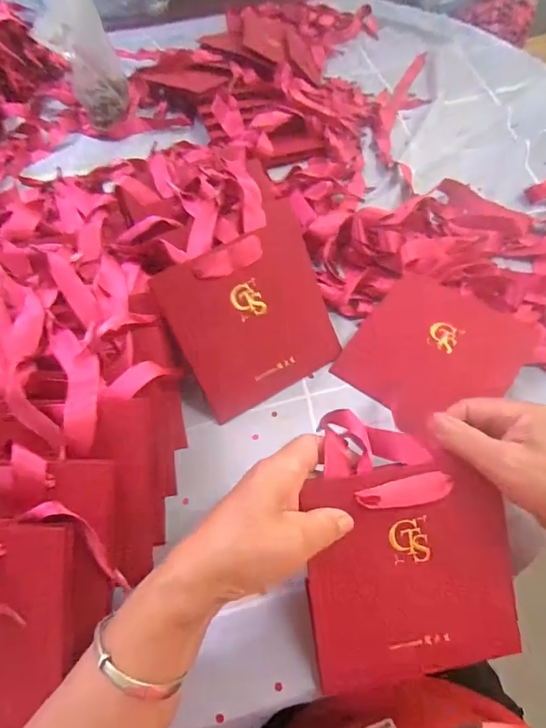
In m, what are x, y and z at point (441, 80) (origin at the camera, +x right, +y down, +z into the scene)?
(0.280, -0.469, 0.753)

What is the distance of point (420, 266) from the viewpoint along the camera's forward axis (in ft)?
1.503

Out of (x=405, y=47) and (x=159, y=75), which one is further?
(x=405, y=47)

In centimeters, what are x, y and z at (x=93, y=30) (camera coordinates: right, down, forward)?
(-26.7, -49.3, 66.3)

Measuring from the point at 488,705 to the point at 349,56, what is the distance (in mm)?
1002

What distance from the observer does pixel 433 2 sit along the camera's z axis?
149.0cm

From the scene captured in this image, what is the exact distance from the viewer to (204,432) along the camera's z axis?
37.4cm

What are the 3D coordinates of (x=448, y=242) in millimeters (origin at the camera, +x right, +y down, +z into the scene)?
(189, -130, 476)

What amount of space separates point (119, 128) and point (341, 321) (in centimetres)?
53.0

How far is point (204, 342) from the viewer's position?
36.9 centimetres

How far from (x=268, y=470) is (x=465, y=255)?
0.349 meters

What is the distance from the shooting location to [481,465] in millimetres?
268

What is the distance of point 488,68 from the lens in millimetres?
784

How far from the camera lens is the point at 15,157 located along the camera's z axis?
2.129ft

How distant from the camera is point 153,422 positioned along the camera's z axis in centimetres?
31.9

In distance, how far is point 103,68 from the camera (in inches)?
26.78

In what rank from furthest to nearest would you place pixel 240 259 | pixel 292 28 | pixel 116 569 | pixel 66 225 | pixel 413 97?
pixel 292 28 > pixel 413 97 > pixel 66 225 > pixel 240 259 > pixel 116 569

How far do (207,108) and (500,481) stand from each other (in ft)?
2.157

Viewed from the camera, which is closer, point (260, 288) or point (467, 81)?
point (260, 288)

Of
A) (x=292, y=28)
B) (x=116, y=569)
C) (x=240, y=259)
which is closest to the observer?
(x=116, y=569)

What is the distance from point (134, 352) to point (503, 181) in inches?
21.06

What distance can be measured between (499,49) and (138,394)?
3.102 feet

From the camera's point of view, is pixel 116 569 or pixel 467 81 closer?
pixel 116 569
